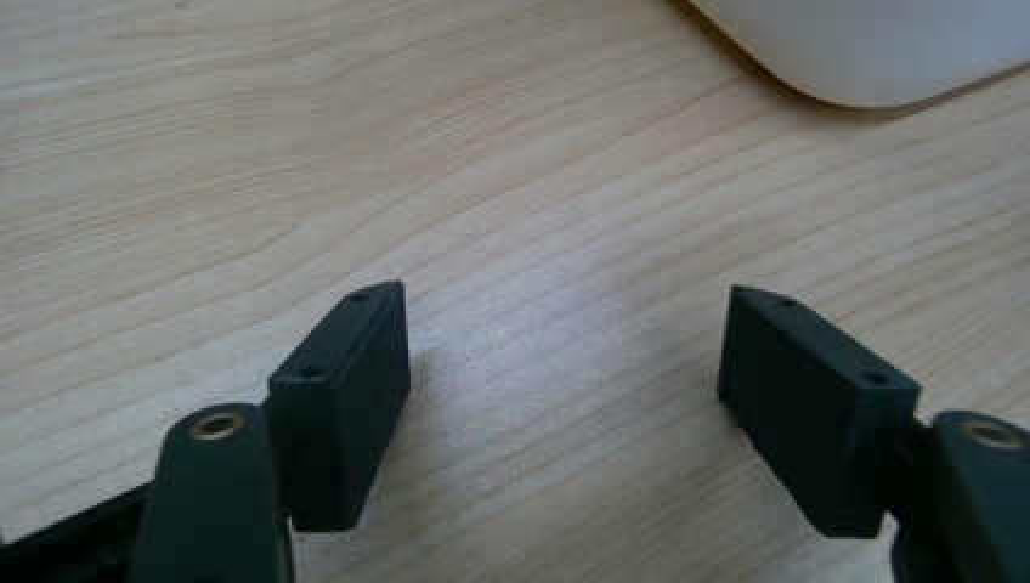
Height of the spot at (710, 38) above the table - 0cm
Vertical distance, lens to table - 10cm
